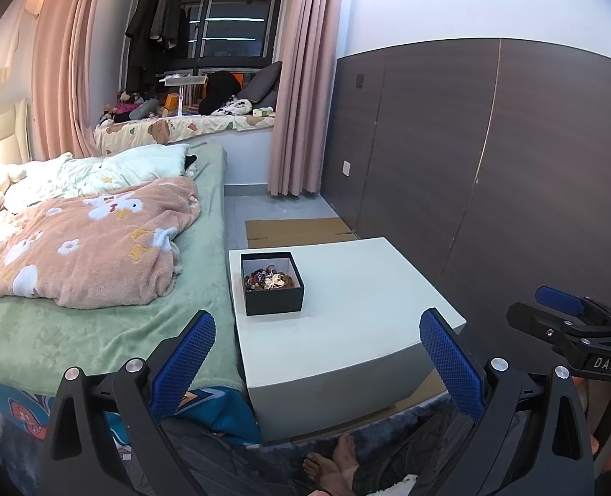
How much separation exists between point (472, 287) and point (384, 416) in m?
0.554

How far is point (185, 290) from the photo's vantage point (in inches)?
19.25

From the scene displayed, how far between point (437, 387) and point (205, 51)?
336.2cm

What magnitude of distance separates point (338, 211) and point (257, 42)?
2.184 m

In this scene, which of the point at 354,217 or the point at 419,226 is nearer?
the point at 419,226

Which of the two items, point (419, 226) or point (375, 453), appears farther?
point (419, 226)

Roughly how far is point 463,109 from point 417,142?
308 mm

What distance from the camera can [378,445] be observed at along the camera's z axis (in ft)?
1.923

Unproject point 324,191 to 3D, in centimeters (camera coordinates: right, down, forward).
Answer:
(16.1, -48.4, 215.9)

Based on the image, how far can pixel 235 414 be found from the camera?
355mm

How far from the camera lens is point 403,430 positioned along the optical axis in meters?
0.623

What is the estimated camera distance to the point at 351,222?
1726mm

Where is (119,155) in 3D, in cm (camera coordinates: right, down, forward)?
(-92.1, -44.1, 95.6)

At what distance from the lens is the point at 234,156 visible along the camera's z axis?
1.911 meters

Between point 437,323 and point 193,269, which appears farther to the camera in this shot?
point 193,269

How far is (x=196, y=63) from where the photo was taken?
2070mm

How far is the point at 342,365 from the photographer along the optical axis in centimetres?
38.1

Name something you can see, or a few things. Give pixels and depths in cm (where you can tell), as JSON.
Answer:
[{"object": "white table", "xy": [357, 306], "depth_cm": 50.7}, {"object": "bed", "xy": [107, 326], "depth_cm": 36.4}, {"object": "black box", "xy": [272, 284]}]
